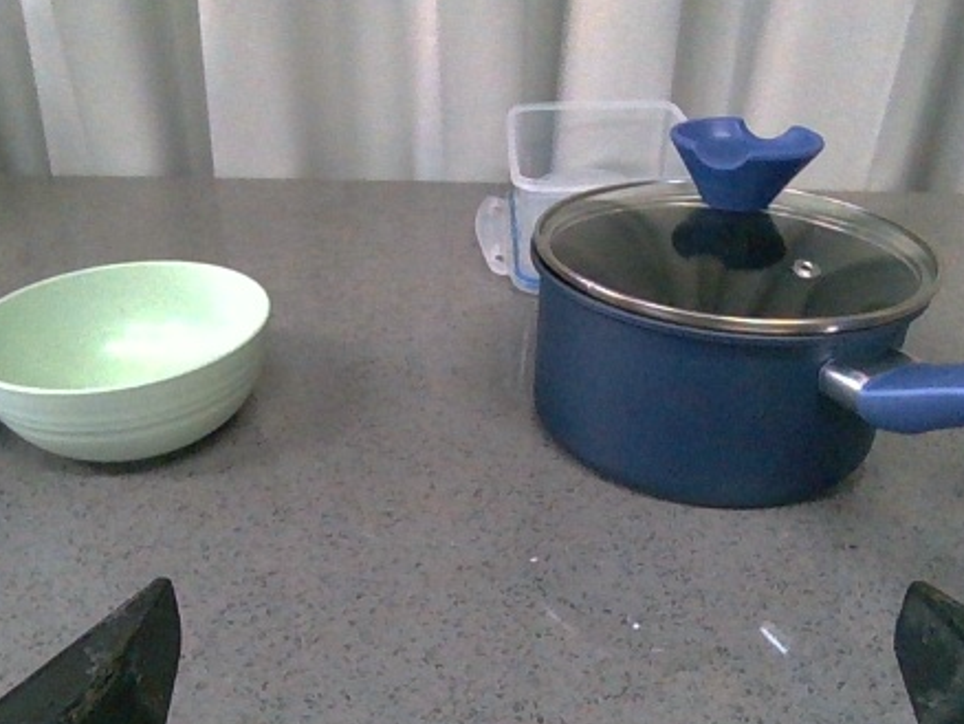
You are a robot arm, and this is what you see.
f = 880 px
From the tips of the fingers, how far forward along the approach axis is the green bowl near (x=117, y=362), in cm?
32.8 cm
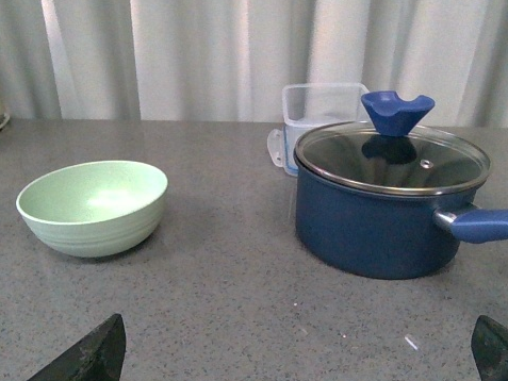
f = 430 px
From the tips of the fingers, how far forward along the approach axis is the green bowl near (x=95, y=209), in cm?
32.8 cm
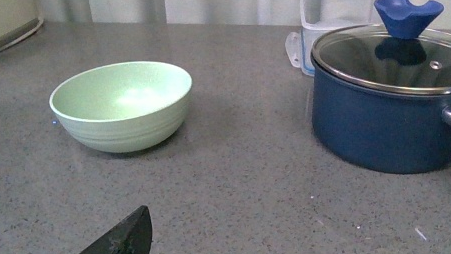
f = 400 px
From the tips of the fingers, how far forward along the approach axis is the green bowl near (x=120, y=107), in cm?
32.7 cm
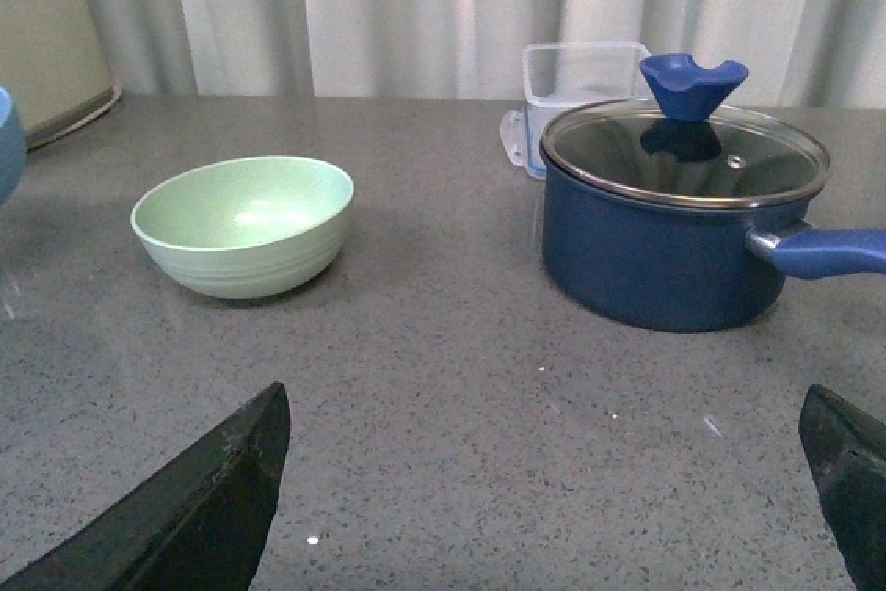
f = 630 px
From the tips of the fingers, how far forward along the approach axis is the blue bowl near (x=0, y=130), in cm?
26.0 cm
